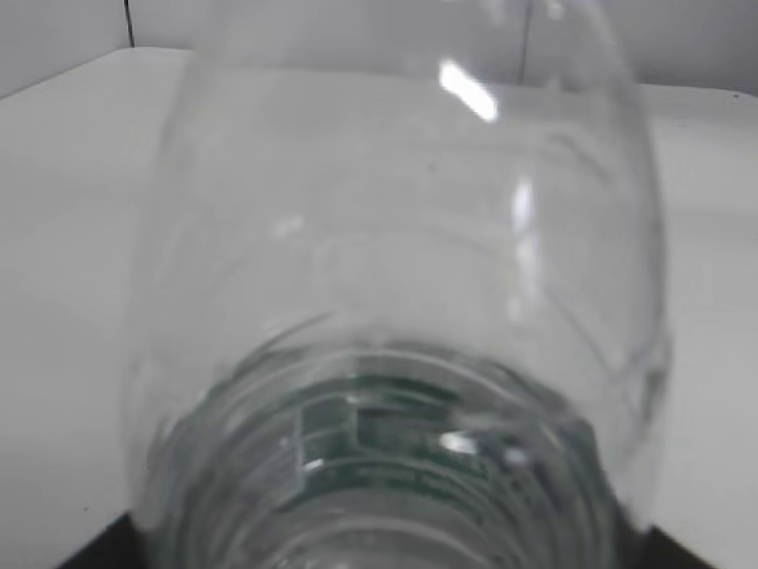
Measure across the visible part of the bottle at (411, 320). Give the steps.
Real size: about 20.7 cm
Endpoints: (128, 320), (665, 320)
Size in pixels = 665 - 128 = 537 px
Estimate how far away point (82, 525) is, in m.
0.166
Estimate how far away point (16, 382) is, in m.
0.212
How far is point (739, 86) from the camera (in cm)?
55.8
